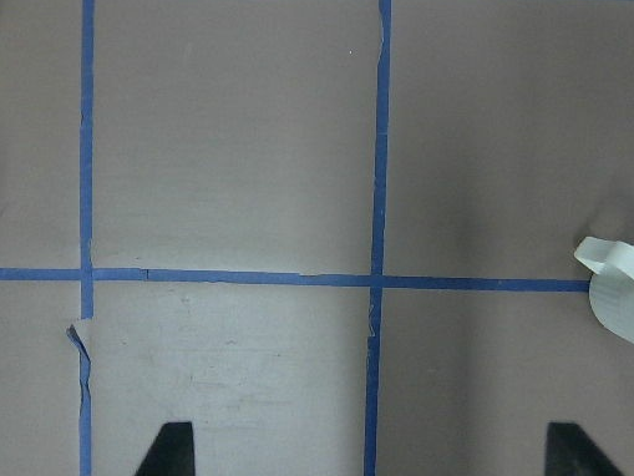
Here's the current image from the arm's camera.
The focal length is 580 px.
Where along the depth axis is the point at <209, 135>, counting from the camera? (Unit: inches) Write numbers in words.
nineteen inches
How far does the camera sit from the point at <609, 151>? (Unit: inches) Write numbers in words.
eighteen inches
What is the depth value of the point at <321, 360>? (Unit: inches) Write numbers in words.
nineteen inches
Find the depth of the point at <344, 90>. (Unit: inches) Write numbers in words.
eighteen inches
